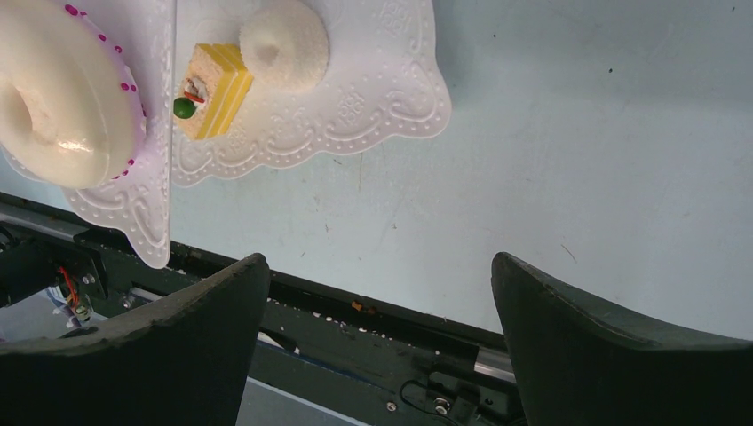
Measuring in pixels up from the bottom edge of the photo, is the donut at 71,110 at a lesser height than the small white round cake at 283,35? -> yes
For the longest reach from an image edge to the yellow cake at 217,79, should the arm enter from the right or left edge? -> right
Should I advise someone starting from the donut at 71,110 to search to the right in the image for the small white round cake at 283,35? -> yes
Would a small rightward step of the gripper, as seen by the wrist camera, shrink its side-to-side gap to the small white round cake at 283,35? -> no
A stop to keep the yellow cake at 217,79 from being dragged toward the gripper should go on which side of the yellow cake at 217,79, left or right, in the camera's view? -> right
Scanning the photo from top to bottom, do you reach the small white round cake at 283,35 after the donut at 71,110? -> no
